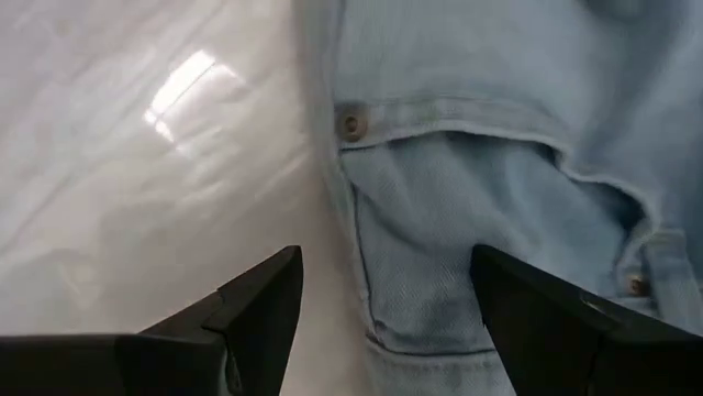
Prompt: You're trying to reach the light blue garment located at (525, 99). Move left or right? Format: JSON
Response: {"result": "right"}

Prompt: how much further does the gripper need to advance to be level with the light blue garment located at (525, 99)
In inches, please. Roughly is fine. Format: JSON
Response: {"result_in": 1}

